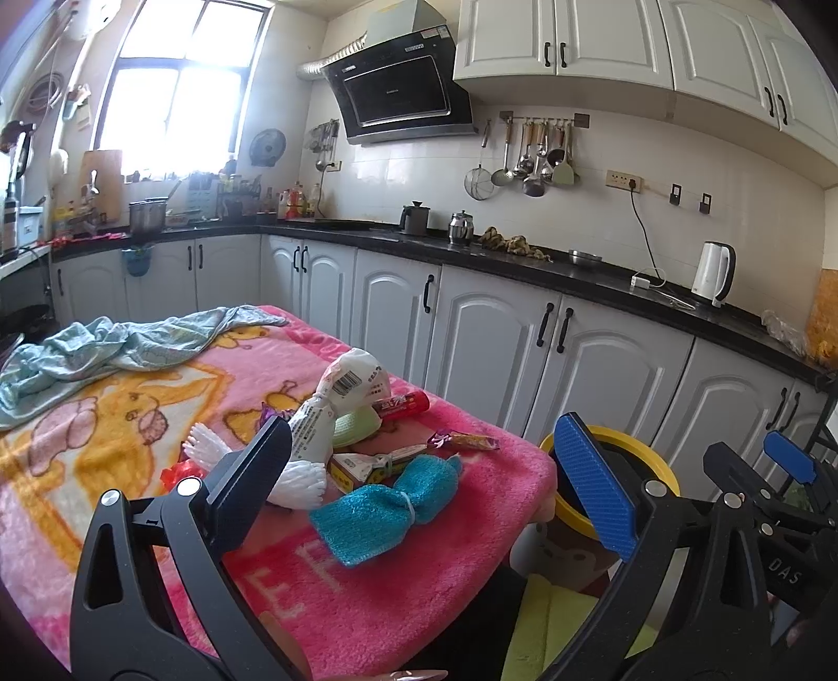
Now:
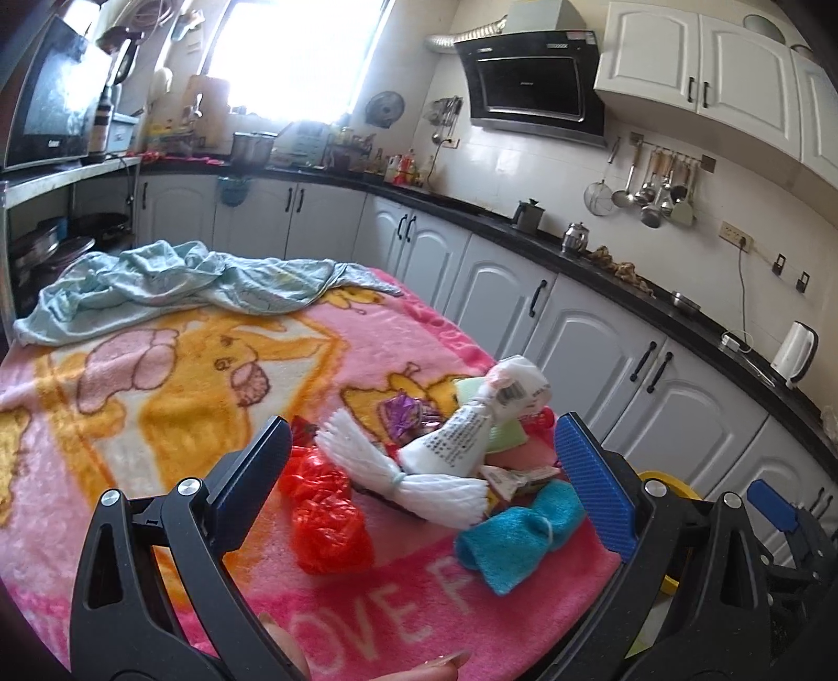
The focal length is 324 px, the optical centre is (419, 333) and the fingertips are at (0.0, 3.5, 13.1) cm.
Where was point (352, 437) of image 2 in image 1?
[209, 445]
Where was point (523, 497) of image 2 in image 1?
[388, 478]
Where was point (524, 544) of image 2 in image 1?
[374, 518]
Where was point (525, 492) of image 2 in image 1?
[390, 473]
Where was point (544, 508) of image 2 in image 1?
[405, 483]
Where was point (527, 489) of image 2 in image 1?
[389, 469]
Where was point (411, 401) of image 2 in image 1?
[274, 411]
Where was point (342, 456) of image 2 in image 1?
[203, 460]
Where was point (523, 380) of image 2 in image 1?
[355, 369]
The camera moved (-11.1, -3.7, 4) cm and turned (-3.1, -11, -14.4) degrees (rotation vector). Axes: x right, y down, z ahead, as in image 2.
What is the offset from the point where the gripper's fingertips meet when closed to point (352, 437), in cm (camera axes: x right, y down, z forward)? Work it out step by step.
Match in image 1: (209, 445)
Lens distortion: too large to triangulate
Estimated depth ≈ 23.3 cm
Right of the camera ≈ -5.1 cm
Down from the camera ≈ 7.9 cm
From the fingertips = (right, down, depth) - fingertips = (-5.1, 7.9, 23.3) - (0.0, 3.5, 13.1) = (-5.1, 4.4, 10.2) cm
Would closing now pinch that exact spot? no
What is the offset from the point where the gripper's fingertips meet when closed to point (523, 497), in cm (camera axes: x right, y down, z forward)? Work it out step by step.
Match in image 1: (388, 478)
Lens distortion: too large to triangulate
Estimated depth ≈ 28.9 cm
Right of the camera ≈ 10.7 cm
Down from the camera ≈ 16.9 cm
From the fingertips = (right, down, depth) - fingertips = (10.7, 16.9, 28.9) - (0.0, 3.5, 13.1) = (10.7, 13.4, 15.8) cm
Would closing now pinch that exact spot? no
